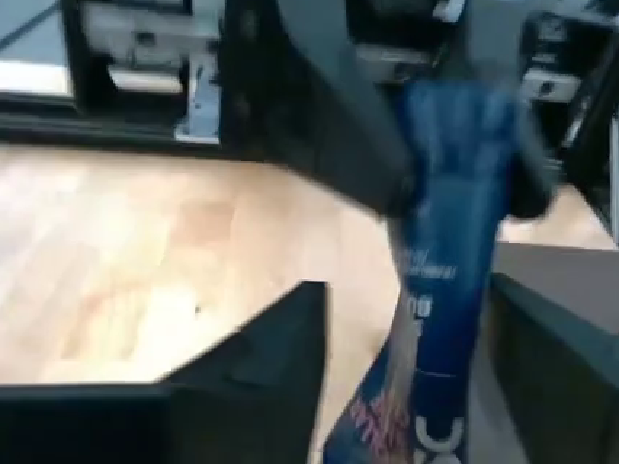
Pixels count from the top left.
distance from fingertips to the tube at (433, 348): 1 inch.
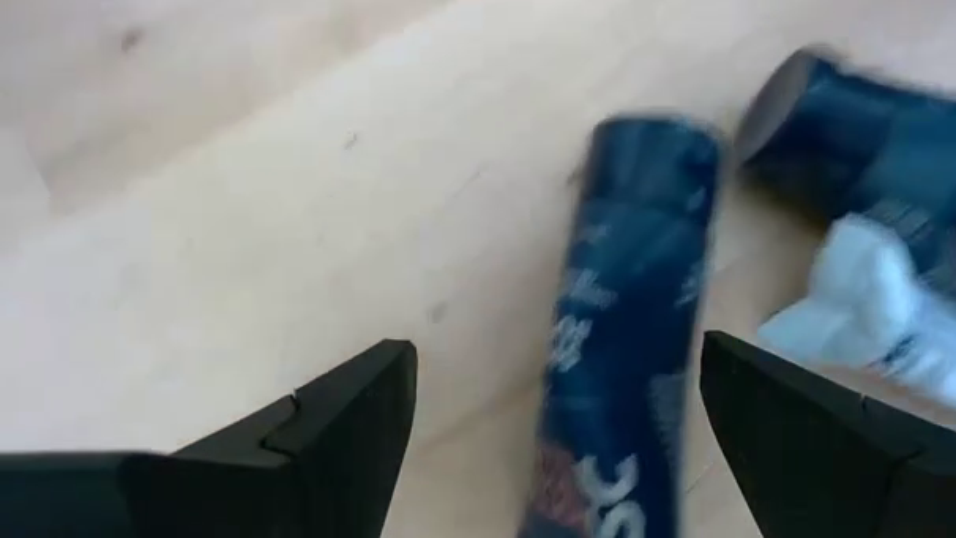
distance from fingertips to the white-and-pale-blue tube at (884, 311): 3 inches.
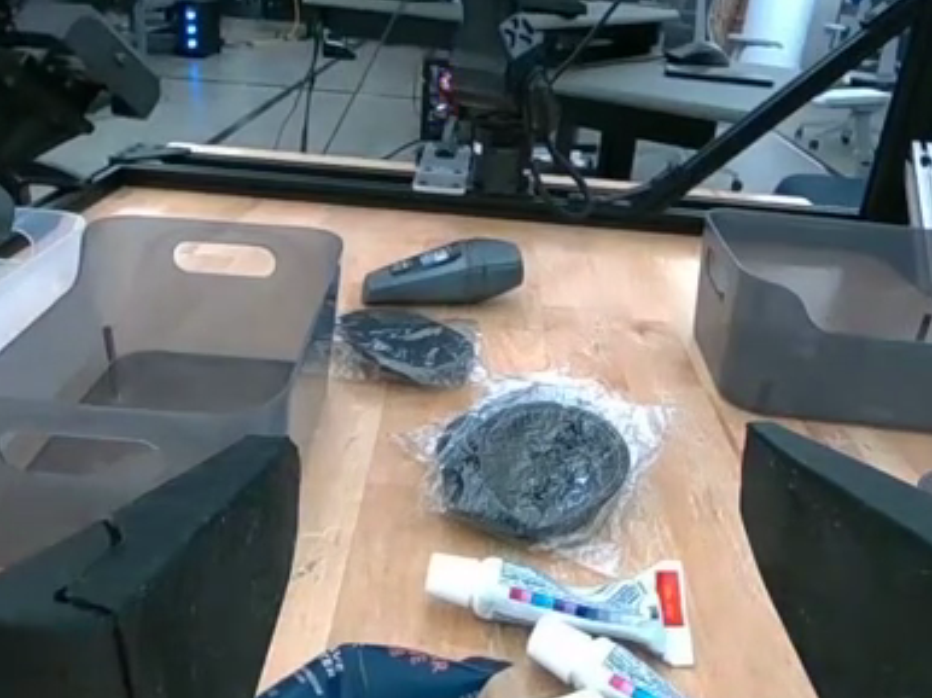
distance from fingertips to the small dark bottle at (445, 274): 18 inches.
